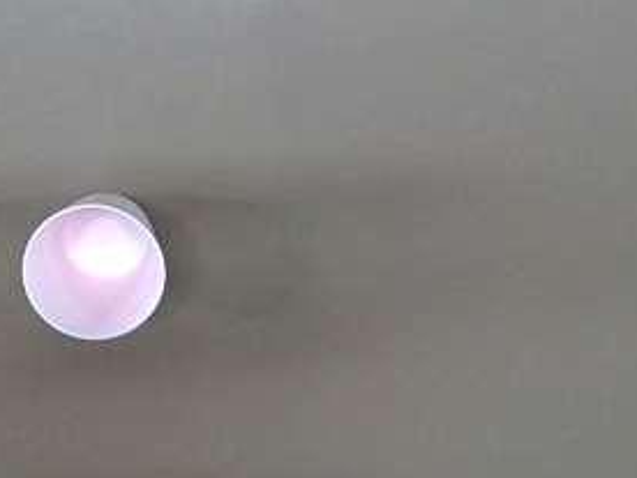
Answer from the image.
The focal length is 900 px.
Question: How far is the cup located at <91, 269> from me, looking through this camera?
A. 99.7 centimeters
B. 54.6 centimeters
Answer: B

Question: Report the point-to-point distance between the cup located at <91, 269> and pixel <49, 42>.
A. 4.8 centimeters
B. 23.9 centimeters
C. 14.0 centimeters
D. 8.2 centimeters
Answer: C

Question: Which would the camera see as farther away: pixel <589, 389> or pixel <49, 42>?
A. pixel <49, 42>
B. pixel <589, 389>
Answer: B

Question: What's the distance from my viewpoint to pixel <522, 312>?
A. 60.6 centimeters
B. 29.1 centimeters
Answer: A

